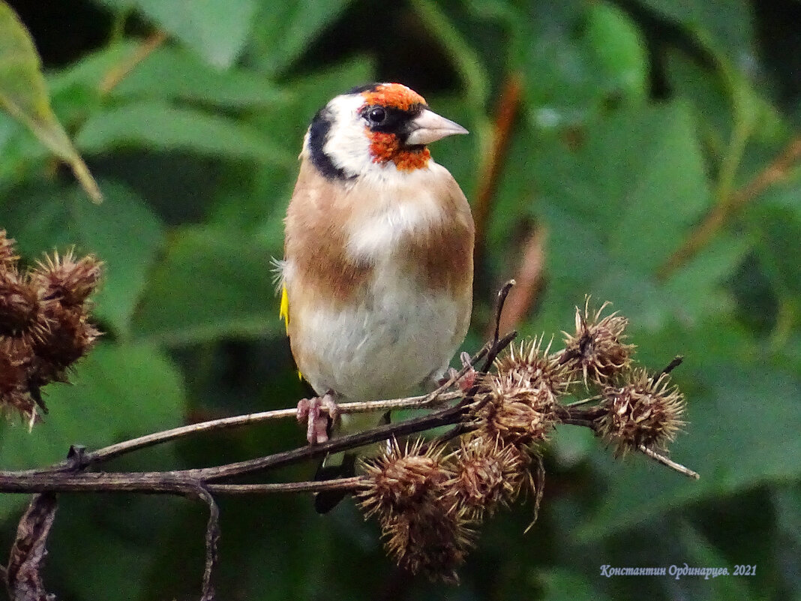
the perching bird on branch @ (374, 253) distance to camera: 17.8 inches
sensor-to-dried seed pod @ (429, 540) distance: 13.1 inches
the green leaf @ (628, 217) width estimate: 2.3 inches
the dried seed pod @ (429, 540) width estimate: 0.8 inches
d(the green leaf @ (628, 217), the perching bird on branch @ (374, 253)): 5.4 inches
